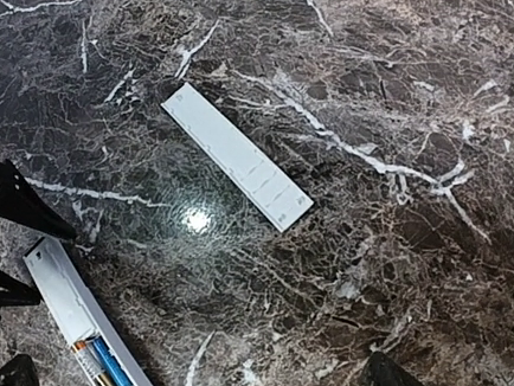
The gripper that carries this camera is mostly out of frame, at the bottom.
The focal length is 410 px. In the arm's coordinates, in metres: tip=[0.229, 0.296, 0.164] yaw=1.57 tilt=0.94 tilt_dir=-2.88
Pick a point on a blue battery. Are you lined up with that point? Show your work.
Blue battery: at (109, 362)
Where the gripper would land if it went straight down: (284, 363)
Offset right in the image ≈ -0.111 m
Offset up in the image ≈ 0.000 m
Image right, in the arm's axes = (cos(yaw), sin(yaw)) = (cos(1.57), sin(1.57)) = (0.001, 1.000)
Image up, in the arm's axes = (-sin(yaw), cos(yaw)) = (-1.000, 0.001)
Move = offset right × image right + offset up × image up = -0.111 × (0.001, 1.000) + 0.000 × (-1.000, 0.001) = (0.000, -0.111) m
New position = tip + move = (0.229, 0.296) + (0.000, -0.111) = (0.229, 0.185) m
Length of the move = √(0.000² + (-0.111)²) = 0.111 m
Lined up (within 0.02 m)? 0.111 ≥ 0.02, so no
